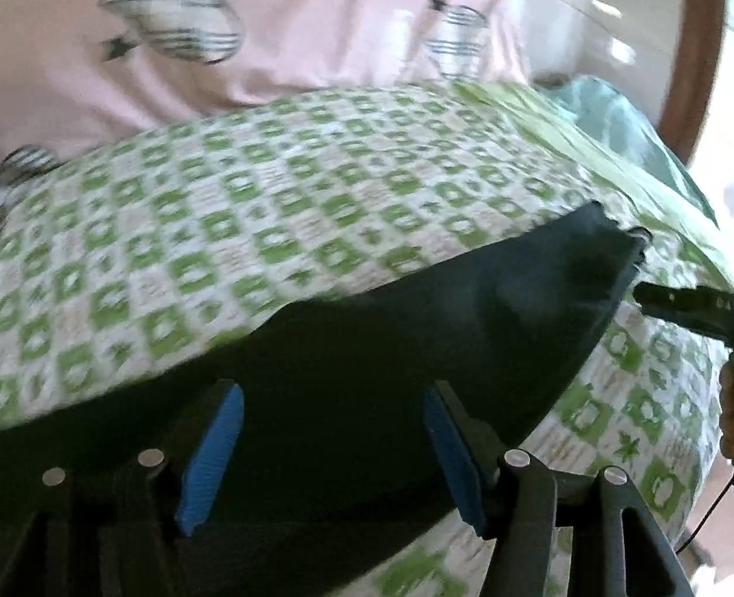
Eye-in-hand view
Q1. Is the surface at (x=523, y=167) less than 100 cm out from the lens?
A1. yes

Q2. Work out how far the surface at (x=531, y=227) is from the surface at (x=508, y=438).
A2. Around 24.7 cm, point to point.

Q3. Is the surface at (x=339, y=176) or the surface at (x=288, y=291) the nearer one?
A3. The surface at (x=288, y=291) is closer to the camera.

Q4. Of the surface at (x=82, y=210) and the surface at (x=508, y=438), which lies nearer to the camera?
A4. the surface at (x=508, y=438)

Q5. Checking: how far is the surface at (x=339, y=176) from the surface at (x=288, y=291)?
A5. About 17.3 cm apart.

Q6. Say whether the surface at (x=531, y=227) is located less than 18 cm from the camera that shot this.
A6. no

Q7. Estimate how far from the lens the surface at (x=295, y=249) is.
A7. I'd estimate 31.8 cm.

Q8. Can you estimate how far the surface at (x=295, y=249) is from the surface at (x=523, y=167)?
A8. ~35.3 cm

